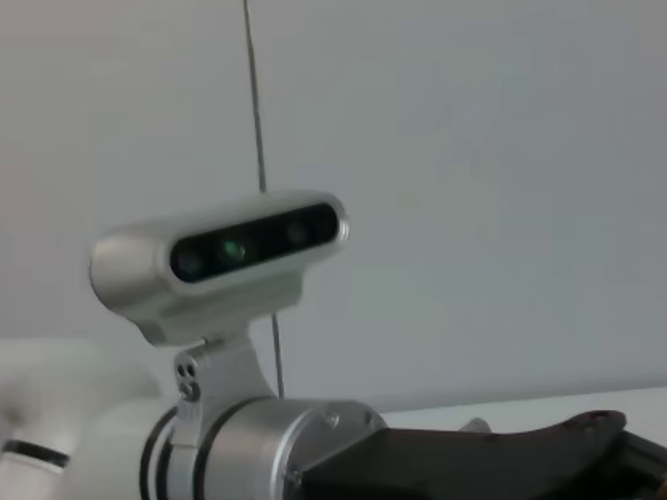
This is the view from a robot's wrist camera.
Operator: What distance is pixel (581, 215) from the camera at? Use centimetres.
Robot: 77.1 centimetres.
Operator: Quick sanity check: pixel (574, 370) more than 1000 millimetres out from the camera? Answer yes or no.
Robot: No.
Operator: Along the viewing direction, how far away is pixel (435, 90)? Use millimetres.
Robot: 725 millimetres.
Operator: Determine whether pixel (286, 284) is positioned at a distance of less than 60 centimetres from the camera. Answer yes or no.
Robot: Yes.
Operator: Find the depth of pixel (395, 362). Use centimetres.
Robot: 81.1 centimetres.
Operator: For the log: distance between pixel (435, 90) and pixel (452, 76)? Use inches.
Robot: 0.7 inches.
